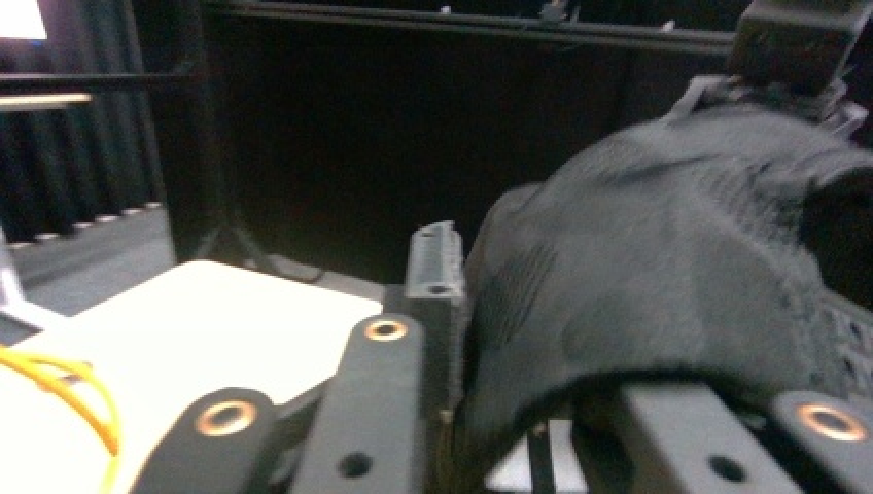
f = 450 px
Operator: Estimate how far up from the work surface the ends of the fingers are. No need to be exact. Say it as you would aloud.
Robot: ten inches
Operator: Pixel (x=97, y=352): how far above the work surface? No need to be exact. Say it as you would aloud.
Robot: zero inches
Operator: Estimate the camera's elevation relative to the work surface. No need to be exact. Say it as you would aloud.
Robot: twelve inches
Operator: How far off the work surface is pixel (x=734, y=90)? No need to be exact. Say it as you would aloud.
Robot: twelve inches
